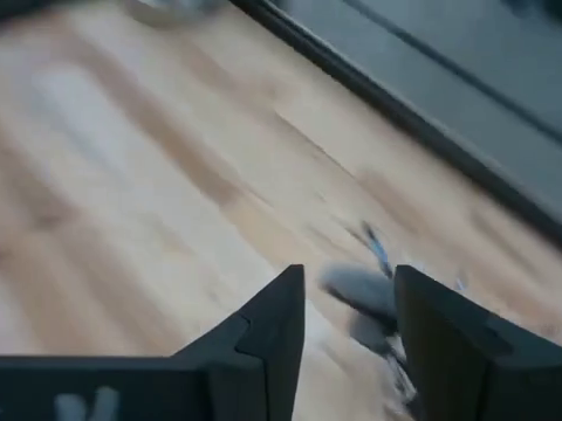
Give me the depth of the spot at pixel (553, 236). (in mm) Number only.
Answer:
350
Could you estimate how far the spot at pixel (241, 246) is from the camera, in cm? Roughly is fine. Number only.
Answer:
33
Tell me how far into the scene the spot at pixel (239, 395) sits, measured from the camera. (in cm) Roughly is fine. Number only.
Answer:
5
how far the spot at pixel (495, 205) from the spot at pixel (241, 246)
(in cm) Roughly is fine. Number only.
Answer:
26
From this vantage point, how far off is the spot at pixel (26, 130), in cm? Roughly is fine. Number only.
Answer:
39
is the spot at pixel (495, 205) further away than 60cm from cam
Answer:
nope
